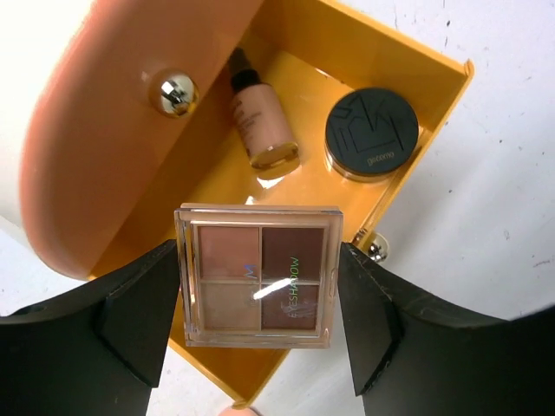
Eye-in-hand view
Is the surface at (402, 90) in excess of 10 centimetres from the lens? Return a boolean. True
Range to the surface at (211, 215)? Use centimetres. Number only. 13.2
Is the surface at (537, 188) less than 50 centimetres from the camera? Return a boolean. True
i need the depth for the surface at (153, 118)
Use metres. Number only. 0.168
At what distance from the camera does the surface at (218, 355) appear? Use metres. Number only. 0.197
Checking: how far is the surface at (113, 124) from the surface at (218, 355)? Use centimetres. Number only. 13.7
